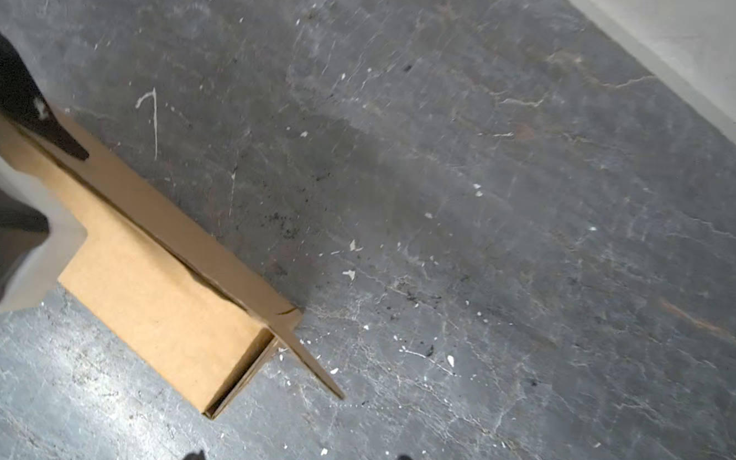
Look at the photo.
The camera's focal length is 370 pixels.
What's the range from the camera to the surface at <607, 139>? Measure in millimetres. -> 413 mm.
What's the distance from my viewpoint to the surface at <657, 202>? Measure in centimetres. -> 40.5 cm.
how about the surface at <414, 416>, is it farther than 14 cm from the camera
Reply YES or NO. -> YES.
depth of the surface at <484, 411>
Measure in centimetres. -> 33.0 cm.
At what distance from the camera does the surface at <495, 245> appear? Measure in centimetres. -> 36.7 cm.
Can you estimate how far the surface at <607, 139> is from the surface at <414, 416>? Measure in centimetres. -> 30.9 cm.
